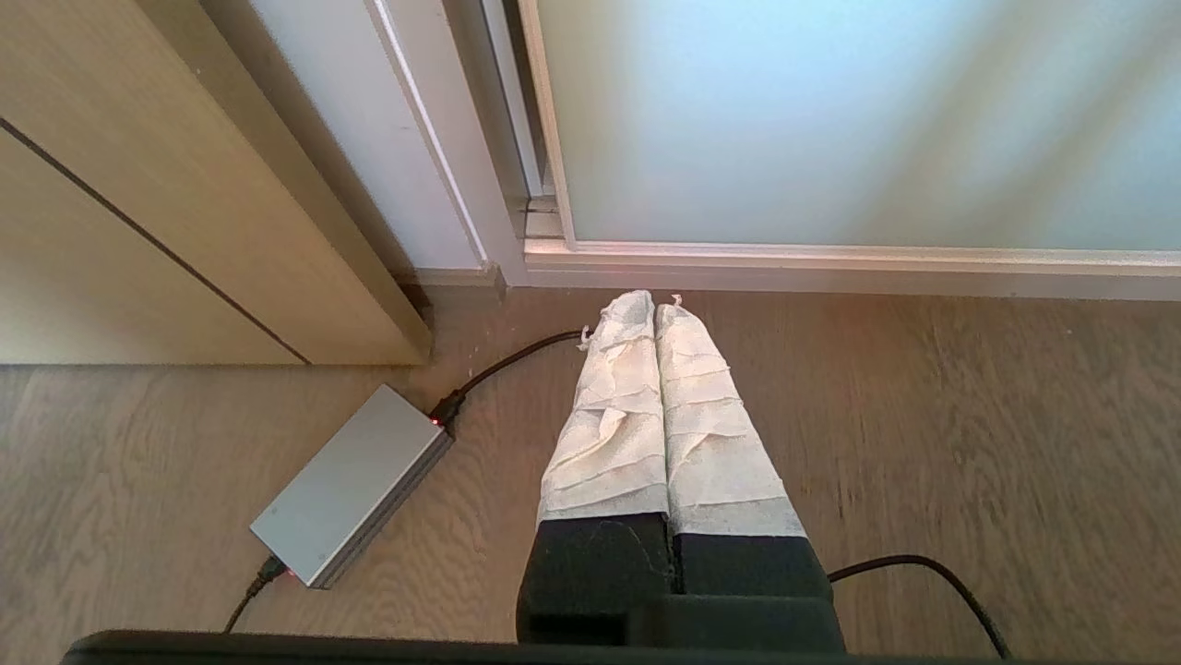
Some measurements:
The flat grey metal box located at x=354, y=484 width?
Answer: About 0.113 meters
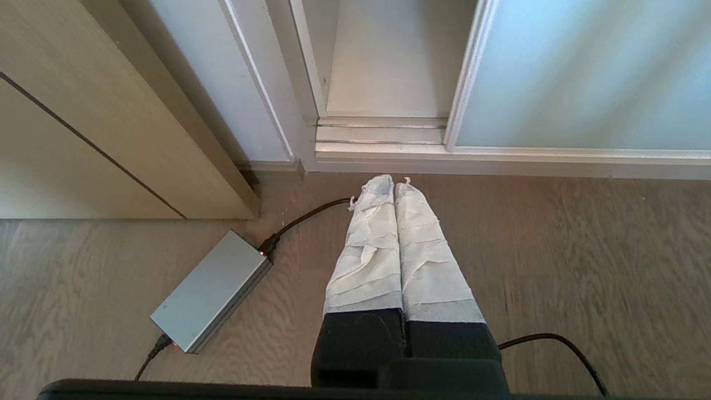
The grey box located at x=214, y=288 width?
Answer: About 0.111 meters
